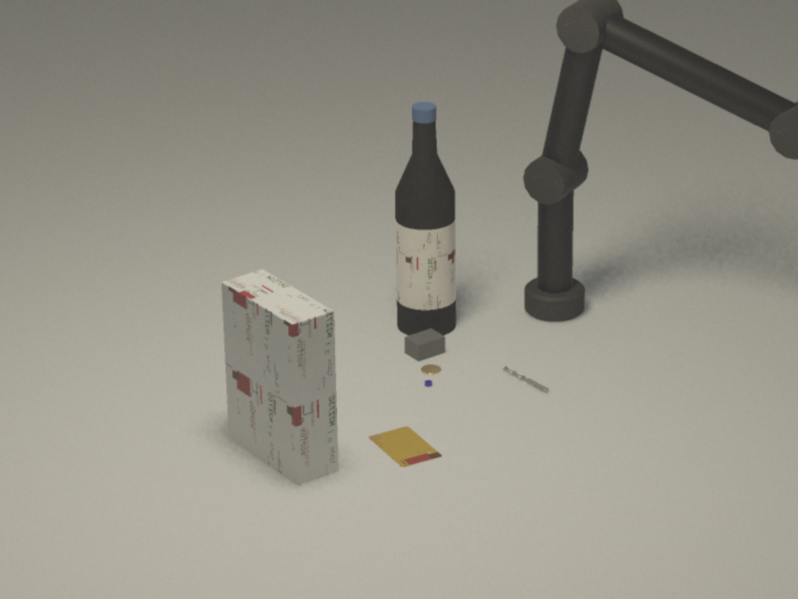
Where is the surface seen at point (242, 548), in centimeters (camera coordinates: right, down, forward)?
(-17.1, 27.3, 289.3)

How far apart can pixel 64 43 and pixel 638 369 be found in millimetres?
1492

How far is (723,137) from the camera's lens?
3960 millimetres

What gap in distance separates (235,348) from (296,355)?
0.408 ft

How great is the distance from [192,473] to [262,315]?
0.700 ft

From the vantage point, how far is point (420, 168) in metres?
3.28

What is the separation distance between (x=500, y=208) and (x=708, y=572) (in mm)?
1010

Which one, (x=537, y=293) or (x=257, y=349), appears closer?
(x=257, y=349)

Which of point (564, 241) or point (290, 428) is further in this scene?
point (564, 241)

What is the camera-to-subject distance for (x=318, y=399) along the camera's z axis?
2.99 m

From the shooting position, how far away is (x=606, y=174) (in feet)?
12.59

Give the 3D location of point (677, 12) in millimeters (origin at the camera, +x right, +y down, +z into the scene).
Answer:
(473, -486, 4474)

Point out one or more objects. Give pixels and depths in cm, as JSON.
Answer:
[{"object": "card", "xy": [405, 446], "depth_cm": 309.6}]

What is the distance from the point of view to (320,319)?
9.686ft

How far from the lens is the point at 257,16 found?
14.726ft

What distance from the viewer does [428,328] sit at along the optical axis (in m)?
3.35

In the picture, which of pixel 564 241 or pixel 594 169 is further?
pixel 594 169

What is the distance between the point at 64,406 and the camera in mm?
3203
